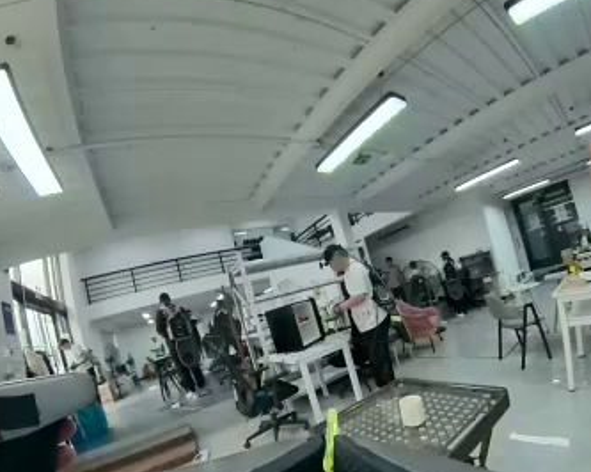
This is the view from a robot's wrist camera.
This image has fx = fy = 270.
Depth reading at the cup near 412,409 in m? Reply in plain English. The cup near 412,409 sits about 0.74 metres away.
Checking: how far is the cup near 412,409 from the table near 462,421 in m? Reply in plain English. Estimated: 0.19 metres.
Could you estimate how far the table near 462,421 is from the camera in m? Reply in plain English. Somewhere near 0.66 metres.
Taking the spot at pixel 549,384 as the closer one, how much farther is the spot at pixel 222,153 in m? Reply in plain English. Estimated 1.39 metres.
